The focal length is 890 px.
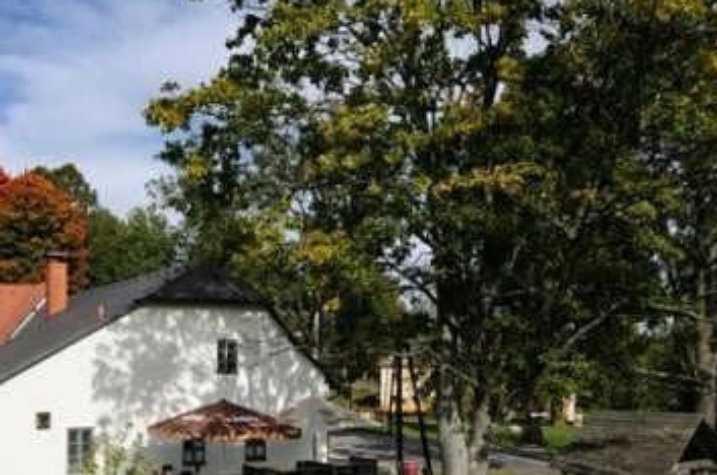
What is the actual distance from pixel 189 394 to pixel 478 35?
14.6 metres

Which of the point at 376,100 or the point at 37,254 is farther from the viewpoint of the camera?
the point at 37,254

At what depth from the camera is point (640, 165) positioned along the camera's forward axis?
1619 cm

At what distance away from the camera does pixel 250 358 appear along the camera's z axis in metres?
27.6

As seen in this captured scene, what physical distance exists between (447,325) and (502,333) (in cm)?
113

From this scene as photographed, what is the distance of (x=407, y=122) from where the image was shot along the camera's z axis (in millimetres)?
16747

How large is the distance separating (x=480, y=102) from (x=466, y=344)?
4.83m

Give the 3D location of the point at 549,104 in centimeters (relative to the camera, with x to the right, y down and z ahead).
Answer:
(323, -230, 1580)

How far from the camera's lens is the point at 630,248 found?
17.4 m

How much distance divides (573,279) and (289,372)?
12.8m

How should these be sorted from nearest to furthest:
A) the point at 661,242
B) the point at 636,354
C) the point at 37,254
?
1. the point at 661,242
2. the point at 636,354
3. the point at 37,254

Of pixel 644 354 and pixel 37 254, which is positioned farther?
pixel 37 254

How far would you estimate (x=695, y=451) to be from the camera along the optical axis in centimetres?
2113

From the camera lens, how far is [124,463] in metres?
24.1

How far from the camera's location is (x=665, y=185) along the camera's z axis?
50.1ft

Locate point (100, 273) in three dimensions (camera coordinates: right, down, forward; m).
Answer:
(-20.36, 2.79, 68.69)

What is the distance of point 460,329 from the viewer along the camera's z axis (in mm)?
18450

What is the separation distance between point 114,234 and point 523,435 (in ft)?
122

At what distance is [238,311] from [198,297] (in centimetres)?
154

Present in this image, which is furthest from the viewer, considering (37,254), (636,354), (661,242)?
(37,254)

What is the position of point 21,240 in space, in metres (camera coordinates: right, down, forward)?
(-23.47, 0.21, 60.01)

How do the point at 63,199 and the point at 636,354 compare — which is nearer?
the point at 636,354

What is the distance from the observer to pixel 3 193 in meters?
60.6
